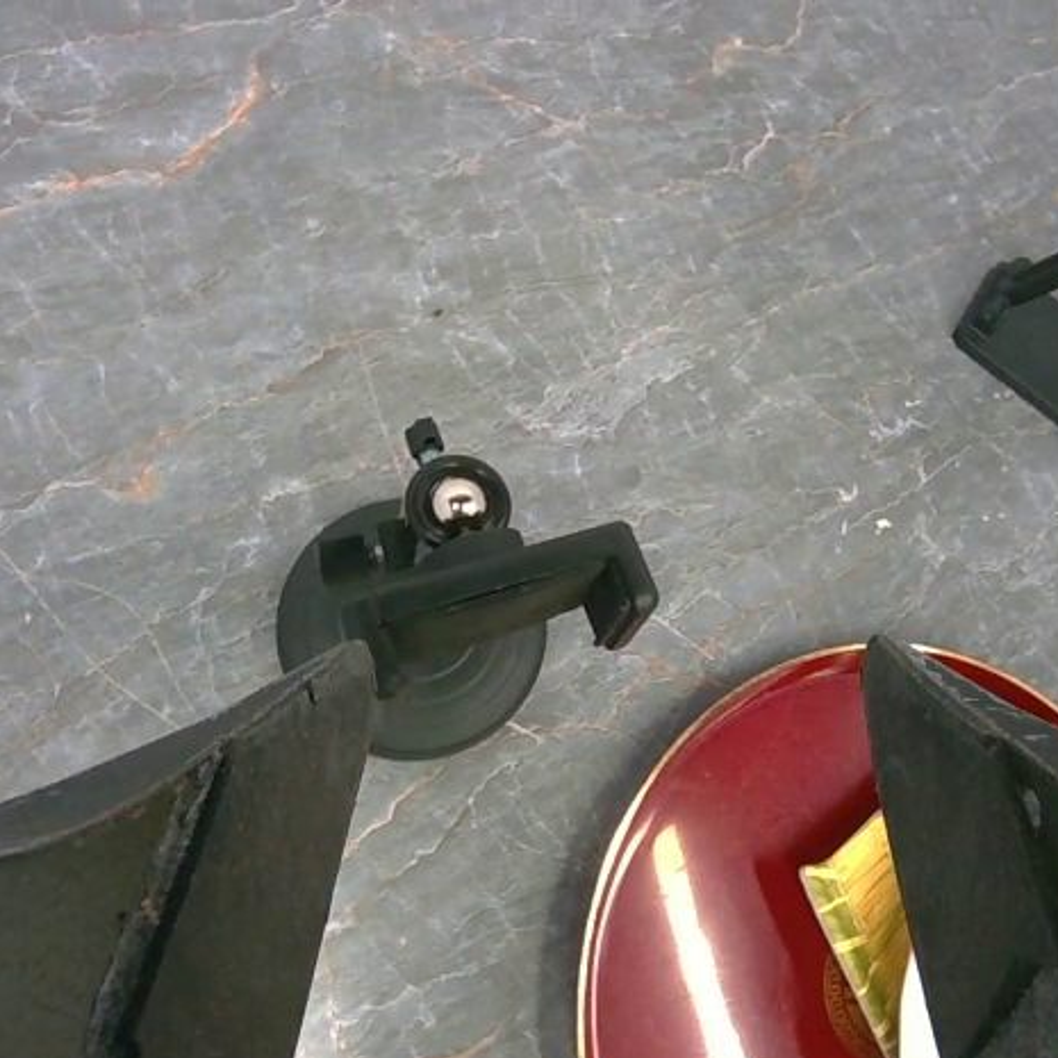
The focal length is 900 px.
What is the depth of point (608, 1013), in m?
0.355
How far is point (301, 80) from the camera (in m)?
0.444
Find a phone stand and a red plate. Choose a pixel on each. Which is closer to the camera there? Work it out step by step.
Phone stand: at (424, 574), depth ≈ 21.0 cm
Red plate: at (713, 990), depth ≈ 37.2 cm
Compare the depths: 21.0 < 37.2
Closer: phone stand
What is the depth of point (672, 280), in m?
0.471
